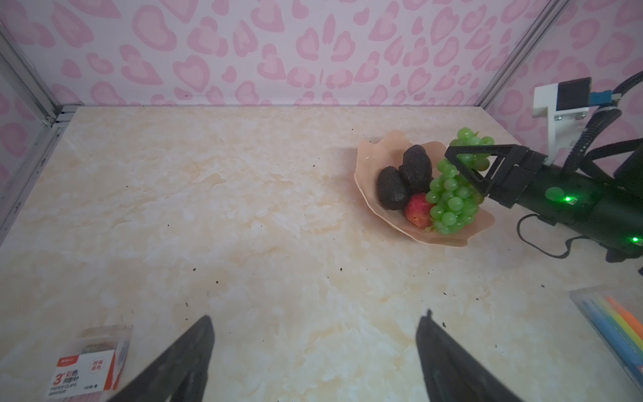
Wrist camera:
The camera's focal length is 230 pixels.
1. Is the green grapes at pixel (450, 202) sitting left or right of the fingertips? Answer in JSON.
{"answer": "right"}
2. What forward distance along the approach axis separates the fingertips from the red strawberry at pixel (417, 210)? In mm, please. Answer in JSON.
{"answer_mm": 271}
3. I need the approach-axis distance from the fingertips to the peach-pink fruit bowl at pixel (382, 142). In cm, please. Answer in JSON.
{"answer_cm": 40.1}
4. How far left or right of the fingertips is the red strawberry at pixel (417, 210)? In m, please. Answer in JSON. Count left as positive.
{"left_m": -0.179}
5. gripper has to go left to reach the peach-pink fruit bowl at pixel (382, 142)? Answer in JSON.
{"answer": false}
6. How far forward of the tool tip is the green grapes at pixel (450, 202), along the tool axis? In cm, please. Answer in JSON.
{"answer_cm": 23.2}
